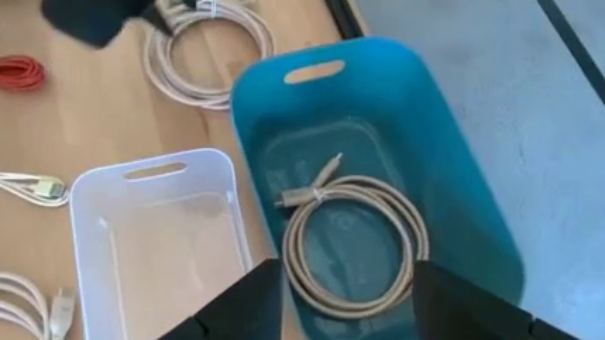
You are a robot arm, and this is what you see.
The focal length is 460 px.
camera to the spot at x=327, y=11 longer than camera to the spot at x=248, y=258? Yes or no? yes
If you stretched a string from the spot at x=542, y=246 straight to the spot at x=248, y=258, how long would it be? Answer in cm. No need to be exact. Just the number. 127
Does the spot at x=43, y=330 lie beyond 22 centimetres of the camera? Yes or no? yes
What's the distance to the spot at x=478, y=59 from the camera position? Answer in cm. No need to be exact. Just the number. 169
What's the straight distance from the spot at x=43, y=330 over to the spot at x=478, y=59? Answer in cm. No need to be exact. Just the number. 165
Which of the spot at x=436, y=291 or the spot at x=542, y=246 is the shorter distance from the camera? spot at x=436, y=291
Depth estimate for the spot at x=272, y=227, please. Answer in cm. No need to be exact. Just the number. 47
